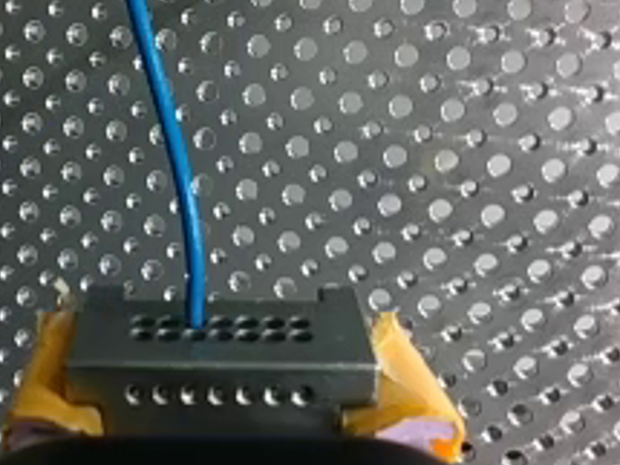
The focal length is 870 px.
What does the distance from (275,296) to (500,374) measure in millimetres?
97

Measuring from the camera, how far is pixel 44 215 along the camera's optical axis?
38.2 centimetres

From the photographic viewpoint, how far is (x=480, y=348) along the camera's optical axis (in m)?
0.368

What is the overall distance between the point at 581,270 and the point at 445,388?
0.072 meters

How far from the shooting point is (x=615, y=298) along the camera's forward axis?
35.8cm

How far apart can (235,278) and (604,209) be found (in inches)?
5.90

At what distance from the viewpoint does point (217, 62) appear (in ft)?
1.182

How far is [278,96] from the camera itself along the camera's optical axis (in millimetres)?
360

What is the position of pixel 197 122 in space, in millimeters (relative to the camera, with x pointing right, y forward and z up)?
(-48, 366, 47)

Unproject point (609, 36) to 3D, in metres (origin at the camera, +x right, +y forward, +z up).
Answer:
(0.111, 0.341, 0.074)

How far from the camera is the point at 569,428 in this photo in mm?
370

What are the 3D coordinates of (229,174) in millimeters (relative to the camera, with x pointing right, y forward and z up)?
(-34, 368, 25)

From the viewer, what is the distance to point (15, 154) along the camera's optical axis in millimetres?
379

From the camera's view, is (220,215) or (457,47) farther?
(220,215)

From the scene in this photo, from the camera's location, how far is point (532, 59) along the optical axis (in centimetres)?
34.6

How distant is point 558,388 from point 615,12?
14.8 cm

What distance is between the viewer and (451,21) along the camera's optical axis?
1.138ft

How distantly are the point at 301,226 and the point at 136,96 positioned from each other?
0.090 m

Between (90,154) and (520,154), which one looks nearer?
(520,154)

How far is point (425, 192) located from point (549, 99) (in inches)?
2.29
